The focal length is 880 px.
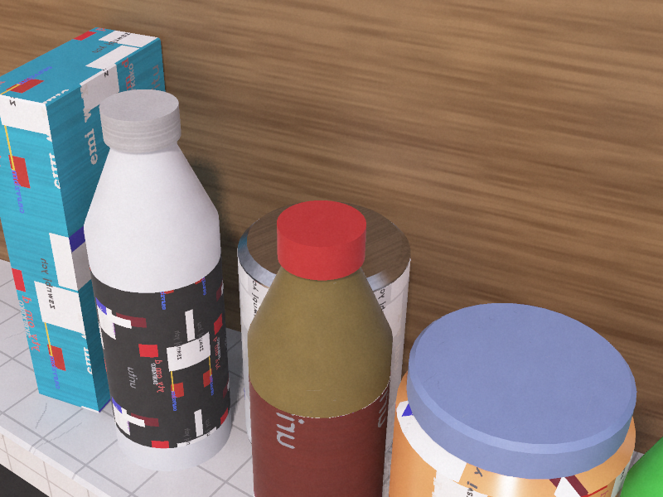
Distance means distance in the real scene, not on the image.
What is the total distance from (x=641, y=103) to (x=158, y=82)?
0.220 meters

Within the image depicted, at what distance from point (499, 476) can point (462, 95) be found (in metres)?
0.165

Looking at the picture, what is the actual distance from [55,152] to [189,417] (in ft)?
0.424

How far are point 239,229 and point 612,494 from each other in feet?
0.782

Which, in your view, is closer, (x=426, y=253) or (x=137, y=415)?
(x=137, y=415)

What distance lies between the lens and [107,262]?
0.348 m

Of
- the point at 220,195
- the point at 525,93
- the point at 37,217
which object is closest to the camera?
the point at 525,93

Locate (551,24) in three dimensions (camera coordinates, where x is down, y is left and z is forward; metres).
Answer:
(-0.086, -0.085, 0.338)

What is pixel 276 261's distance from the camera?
1.176 feet

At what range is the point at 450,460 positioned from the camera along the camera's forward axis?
0.281 meters

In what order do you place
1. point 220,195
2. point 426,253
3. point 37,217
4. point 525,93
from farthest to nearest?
point 220,195, point 426,253, point 37,217, point 525,93

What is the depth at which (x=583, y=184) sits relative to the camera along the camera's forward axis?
1.198 ft

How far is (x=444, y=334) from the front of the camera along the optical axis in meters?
0.309

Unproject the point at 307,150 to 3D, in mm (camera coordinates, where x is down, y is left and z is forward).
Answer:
(-46, 11, 414)

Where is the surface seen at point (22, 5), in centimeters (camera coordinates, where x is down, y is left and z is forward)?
(-12.2, 15.5, 44.1)

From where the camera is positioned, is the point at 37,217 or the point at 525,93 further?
the point at 37,217

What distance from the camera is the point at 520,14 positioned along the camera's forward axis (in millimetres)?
341

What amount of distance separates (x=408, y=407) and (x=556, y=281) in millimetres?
126

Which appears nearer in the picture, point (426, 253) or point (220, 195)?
point (426, 253)

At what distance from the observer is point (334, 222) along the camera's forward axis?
294 mm

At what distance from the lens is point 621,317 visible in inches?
15.33

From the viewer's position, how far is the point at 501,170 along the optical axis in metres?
0.377

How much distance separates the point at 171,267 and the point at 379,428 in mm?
103
